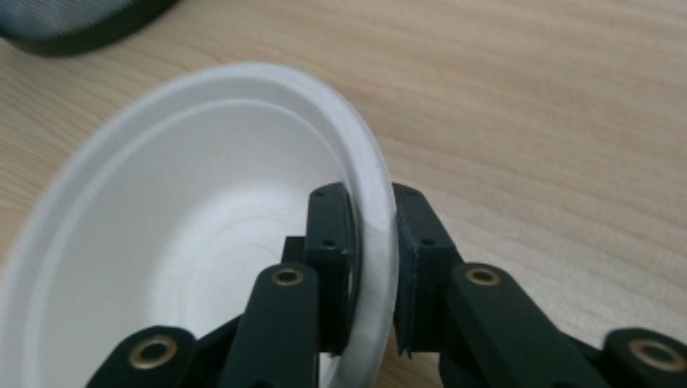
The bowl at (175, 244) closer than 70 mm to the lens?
no
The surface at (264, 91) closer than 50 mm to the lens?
no
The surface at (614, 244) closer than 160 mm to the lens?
yes
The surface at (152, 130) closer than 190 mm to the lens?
yes
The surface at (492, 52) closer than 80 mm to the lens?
no
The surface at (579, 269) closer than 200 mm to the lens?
yes
